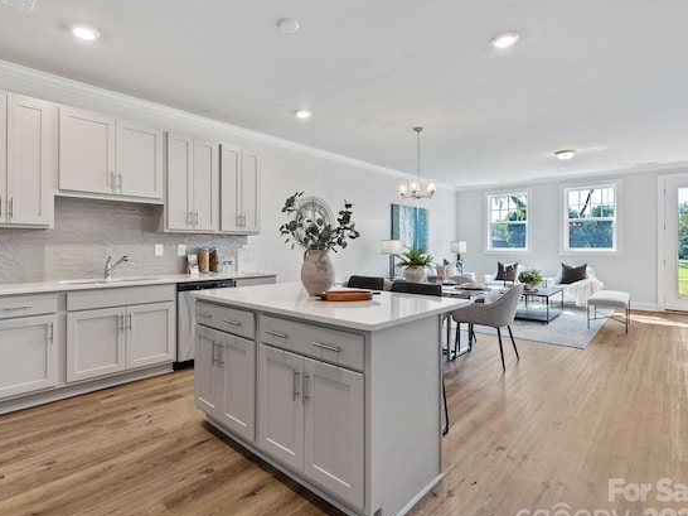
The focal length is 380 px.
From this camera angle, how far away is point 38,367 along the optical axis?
2717 millimetres

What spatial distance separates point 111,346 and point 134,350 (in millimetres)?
187

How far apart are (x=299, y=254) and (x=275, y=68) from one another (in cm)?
270

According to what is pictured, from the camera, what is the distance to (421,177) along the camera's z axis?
7939 millimetres

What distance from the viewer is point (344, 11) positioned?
2.27 m

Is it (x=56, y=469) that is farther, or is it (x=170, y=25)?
(x=170, y=25)

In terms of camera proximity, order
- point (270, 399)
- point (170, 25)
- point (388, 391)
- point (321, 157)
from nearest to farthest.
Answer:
point (388, 391) < point (270, 399) < point (170, 25) < point (321, 157)

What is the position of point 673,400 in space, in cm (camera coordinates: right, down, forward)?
(252, 109, 301)

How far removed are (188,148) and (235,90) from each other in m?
0.79

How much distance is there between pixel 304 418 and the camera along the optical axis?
1.78 metres

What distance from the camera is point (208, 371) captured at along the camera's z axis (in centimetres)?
243

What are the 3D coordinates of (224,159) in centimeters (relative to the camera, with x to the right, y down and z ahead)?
(-129, -106, 405)

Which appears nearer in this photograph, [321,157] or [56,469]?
[56,469]

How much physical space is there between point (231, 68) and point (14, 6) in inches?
52.6

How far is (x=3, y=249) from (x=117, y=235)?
84 cm

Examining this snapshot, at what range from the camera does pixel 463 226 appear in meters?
9.46

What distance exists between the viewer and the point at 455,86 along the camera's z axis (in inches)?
132

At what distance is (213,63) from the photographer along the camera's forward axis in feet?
9.59

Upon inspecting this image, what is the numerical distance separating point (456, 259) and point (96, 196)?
7855mm

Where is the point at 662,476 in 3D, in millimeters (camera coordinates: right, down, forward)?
(1649, 1130, 2044)

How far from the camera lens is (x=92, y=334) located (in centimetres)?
297

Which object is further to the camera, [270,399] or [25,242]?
[25,242]

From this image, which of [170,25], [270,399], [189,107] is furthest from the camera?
[189,107]
